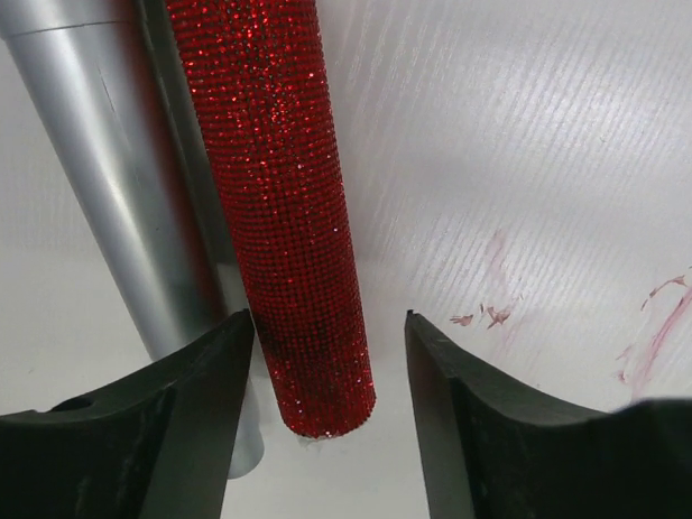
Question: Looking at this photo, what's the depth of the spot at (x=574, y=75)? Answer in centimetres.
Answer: 15.0 cm

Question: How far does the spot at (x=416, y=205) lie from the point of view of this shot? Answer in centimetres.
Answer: 16.6 cm

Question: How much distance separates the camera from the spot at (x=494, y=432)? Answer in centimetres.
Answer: 5.9 cm

